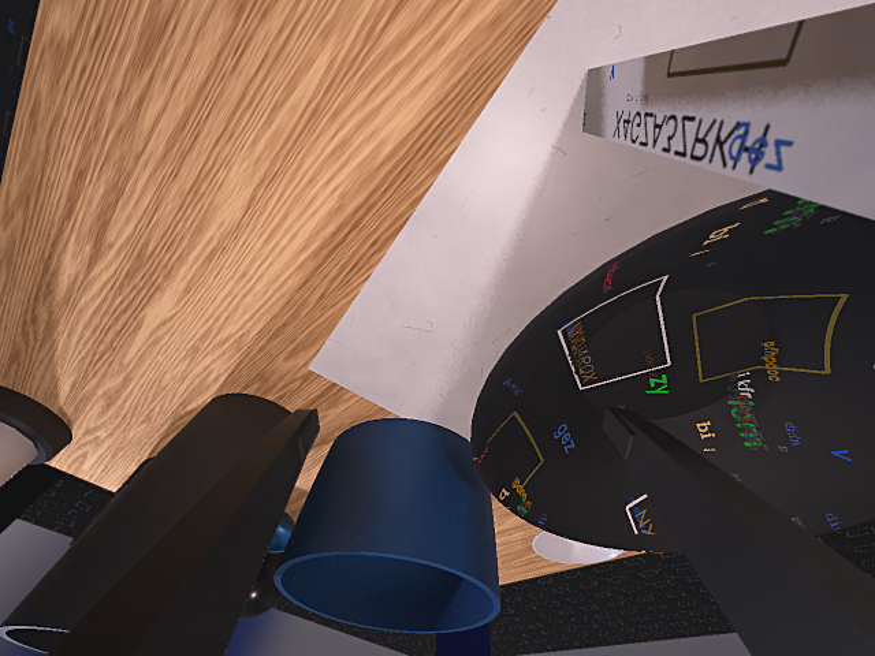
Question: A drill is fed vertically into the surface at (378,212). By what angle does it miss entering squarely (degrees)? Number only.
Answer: 0

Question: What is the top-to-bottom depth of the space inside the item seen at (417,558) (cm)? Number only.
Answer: 9

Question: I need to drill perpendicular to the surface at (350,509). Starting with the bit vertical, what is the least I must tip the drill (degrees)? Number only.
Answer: 89

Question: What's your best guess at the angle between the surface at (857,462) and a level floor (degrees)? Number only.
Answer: 42

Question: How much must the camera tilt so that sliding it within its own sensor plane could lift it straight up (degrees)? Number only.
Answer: 55

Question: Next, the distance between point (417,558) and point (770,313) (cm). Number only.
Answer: 23

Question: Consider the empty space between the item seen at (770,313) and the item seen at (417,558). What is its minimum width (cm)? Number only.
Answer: 3

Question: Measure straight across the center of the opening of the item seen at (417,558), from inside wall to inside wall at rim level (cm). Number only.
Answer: 14

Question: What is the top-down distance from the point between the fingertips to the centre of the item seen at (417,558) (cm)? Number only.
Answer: 20

